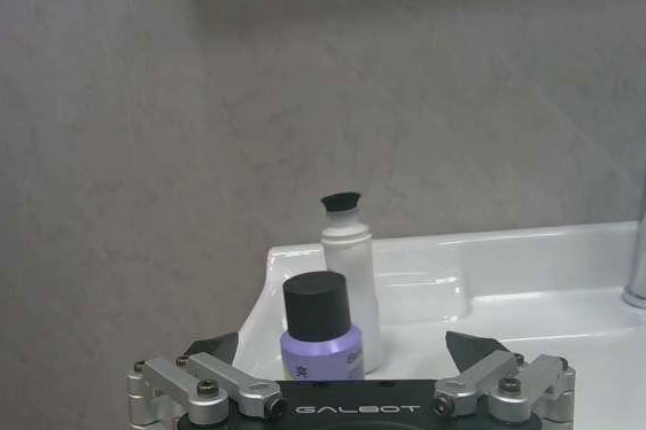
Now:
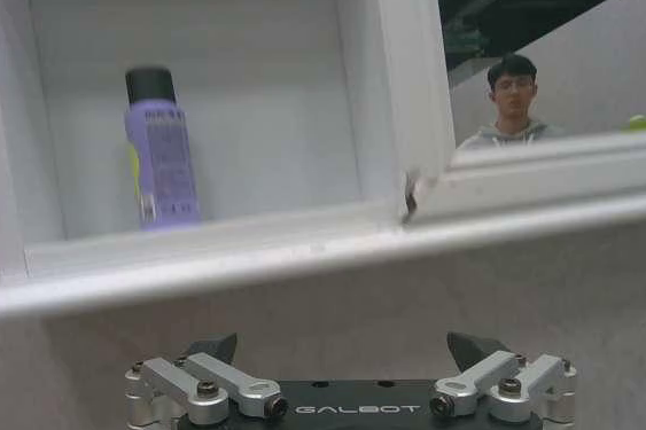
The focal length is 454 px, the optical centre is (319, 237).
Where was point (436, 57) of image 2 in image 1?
out of view
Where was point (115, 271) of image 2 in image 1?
out of view
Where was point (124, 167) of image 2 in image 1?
out of view
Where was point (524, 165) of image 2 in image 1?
out of view
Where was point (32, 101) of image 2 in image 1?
out of view
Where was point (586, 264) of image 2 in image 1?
out of view
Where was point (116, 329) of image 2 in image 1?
out of view
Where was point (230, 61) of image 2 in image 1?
out of view
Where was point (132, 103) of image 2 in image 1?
out of view
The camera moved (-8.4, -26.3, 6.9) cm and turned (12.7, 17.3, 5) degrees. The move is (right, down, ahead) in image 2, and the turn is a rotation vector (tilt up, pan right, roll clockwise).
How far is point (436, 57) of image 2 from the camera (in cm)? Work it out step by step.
In image 1: out of view, so can't triangulate
Depth by eye: about 33.3 cm
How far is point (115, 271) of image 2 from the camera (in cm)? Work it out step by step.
In image 1: out of view, so can't triangulate
Depth by eye: about 28.8 cm
